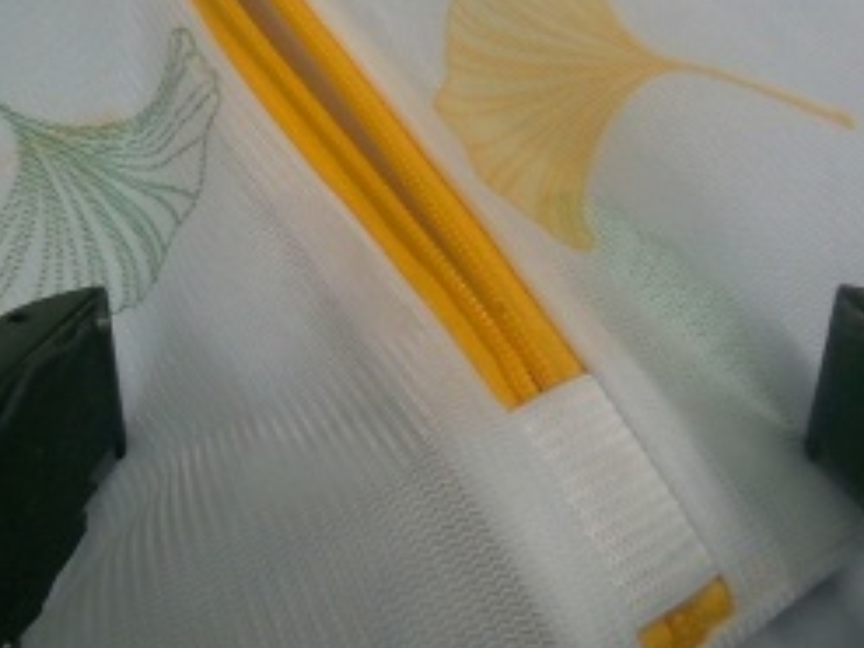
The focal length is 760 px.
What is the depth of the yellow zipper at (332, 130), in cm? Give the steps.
True size: about 1.5 cm
Opposite edges: (304, 152), (379, 95)
Apparent size = sqrt((379 - 304)^2 + (152 - 95)^2) = 94 px
Depth = focal length * true size / apparent size = 760 * 1.5 / 94 = 12.1 cm
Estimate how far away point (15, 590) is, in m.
0.064
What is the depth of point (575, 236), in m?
0.109
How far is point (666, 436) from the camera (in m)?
0.088
